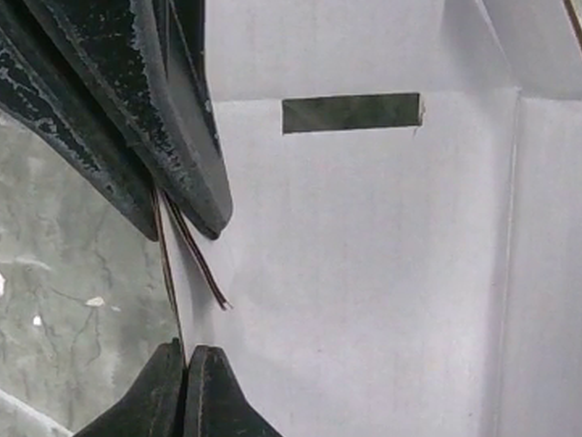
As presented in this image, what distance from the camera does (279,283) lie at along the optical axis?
0.154 meters

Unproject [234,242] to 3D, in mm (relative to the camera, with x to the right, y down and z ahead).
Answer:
(-12, 5, 151)

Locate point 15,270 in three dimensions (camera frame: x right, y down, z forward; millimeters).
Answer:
(-75, 14, 183)

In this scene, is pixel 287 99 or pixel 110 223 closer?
pixel 287 99

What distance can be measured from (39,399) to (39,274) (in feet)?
0.114

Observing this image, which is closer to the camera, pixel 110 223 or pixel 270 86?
pixel 270 86

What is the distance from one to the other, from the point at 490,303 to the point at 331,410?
0.044 metres

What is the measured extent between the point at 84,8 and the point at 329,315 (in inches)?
3.73

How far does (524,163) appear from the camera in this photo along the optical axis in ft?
0.516

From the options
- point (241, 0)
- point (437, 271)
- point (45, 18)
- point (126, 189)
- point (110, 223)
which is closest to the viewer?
point (45, 18)

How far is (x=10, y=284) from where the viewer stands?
0.183 metres

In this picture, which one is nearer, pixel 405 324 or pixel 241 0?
pixel 241 0

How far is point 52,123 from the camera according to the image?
101mm

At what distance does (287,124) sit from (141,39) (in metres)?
0.061

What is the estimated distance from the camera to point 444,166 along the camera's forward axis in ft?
0.514

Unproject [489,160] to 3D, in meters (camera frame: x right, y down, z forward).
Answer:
(0.042, -0.012, 0.158)

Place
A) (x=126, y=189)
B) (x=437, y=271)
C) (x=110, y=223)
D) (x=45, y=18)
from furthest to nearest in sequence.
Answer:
(x=110, y=223) → (x=437, y=271) → (x=126, y=189) → (x=45, y=18)

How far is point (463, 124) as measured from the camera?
0.155 metres

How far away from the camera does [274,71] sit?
14.6 cm

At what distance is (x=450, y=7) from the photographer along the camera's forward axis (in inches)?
5.89

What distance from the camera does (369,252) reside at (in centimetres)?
15.8

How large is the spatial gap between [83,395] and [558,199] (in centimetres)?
12.8

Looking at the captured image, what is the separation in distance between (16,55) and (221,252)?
0.071m
